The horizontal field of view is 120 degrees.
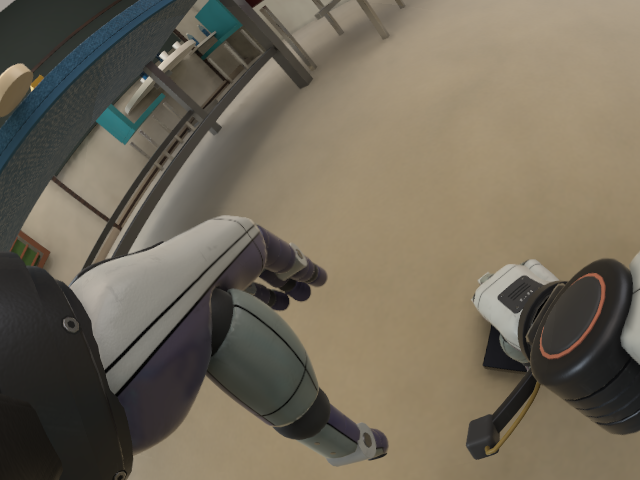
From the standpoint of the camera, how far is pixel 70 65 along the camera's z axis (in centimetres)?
53.5

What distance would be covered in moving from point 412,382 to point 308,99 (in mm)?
1135

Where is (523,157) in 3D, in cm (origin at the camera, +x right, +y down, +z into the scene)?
(34.7, -14.1, 42.6)

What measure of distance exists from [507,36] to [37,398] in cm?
103.5

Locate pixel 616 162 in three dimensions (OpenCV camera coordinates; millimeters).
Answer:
(461, -120, 302)

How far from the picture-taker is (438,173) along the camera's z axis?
0.530 m

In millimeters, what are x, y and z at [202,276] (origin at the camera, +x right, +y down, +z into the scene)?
(-32, 10, 78)

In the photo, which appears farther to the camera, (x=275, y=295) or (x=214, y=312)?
(x=275, y=295)

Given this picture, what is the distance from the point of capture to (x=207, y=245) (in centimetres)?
9.0

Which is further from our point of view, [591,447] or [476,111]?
[476,111]

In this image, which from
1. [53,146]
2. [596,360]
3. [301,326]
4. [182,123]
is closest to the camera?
[596,360]

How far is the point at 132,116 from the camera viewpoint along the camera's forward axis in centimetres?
258.2

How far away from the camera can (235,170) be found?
1.204 meters

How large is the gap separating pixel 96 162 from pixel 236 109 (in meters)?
1.627

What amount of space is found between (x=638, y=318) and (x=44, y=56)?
3710mm

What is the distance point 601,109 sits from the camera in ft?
1.153

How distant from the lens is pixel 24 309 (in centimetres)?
3.1

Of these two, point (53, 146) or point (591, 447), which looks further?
point (53, 146)

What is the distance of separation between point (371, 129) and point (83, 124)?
141.8 cm

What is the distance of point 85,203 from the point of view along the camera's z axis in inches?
87.52

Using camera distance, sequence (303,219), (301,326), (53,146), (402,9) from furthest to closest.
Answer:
(402,9)
(53,146)
(303,219)
(301,326)

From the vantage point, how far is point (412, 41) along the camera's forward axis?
3.093ft

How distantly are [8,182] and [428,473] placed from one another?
1230 millimetres
